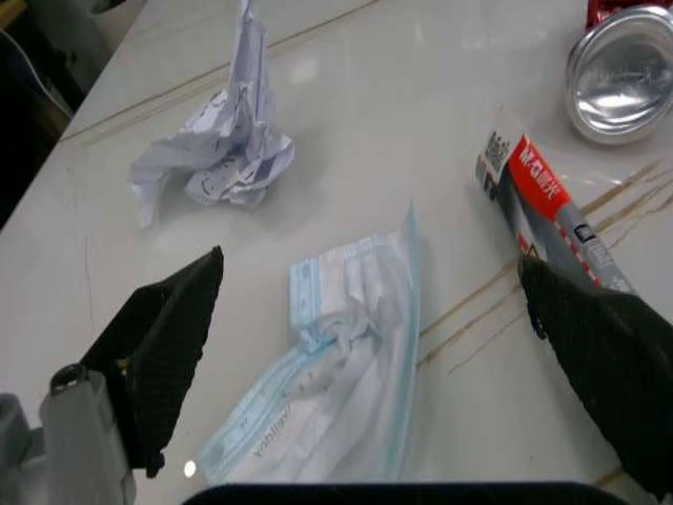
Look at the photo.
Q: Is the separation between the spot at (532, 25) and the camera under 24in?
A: Yes.
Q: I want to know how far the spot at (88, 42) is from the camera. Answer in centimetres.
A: 225.8
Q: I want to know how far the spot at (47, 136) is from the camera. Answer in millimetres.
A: 1646
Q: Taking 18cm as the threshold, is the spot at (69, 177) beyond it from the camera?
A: Yes.
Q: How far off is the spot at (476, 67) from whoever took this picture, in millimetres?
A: 275
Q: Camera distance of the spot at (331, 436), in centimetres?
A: 15.5
